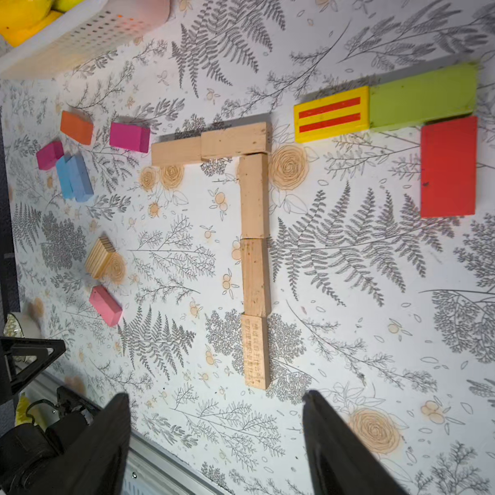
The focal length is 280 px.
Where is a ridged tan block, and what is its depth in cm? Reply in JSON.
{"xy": [98, 258], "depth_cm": 42.4}
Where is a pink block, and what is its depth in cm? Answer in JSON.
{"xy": [128, 136], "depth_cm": 35.7}
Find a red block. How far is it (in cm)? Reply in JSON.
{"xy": [447, 138], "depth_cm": 18.9}
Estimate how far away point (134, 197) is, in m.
0.384
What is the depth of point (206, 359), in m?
0.348
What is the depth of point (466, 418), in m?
0.213
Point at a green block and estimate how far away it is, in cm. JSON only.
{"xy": [436, 95], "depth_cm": 19.0}
